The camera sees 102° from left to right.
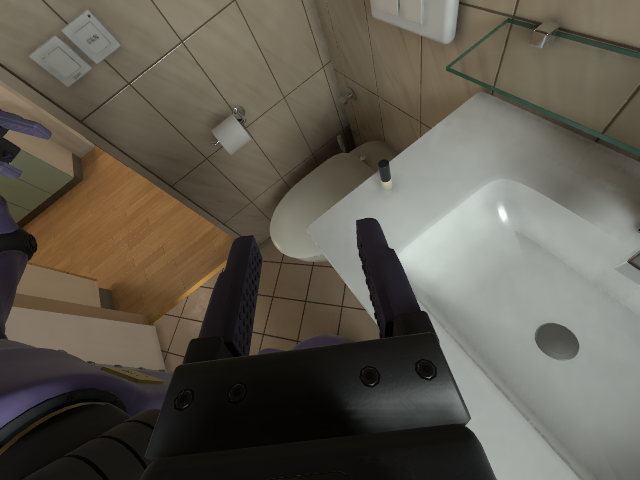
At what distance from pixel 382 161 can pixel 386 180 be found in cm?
4.2

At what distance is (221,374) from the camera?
6.6cm

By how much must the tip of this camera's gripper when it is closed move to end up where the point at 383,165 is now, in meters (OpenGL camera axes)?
(0.124, 0.138, -0.352)

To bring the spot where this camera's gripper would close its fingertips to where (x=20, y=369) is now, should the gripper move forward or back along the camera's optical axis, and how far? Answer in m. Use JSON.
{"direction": "forward", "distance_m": 0.073}

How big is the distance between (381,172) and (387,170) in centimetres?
1.2

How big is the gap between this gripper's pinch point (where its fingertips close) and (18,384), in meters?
0.23

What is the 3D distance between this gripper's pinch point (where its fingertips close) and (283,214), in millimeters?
981

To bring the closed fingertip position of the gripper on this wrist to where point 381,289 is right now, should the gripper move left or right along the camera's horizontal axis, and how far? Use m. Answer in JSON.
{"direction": "right", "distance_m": 0.028}

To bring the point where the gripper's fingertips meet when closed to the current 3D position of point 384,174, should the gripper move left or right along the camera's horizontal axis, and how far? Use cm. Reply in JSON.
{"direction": "right", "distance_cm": 12.9}

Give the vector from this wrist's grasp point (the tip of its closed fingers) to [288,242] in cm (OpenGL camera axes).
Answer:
(-11.8, -1.0, -90.0)

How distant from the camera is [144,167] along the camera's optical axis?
0.95 meters

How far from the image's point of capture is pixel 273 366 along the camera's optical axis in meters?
0.07

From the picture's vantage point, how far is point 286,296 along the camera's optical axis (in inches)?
55.78

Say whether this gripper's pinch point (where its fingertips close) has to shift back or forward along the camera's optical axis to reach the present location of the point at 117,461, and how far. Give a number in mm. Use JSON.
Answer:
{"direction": "forward", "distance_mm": 24}

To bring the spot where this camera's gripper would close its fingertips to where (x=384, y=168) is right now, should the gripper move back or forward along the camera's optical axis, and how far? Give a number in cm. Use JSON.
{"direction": "forward", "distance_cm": 35.2}

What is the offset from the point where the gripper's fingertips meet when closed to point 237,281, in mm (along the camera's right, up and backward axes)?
(-26, -17, 27)

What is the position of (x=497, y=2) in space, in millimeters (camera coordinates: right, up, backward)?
(298, 398, -438)

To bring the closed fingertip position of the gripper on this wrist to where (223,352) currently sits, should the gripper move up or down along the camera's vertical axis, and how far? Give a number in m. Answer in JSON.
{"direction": "down", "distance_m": 0.036}

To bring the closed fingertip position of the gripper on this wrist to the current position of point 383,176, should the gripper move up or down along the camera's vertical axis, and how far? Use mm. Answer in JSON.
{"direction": "up", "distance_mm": 122}
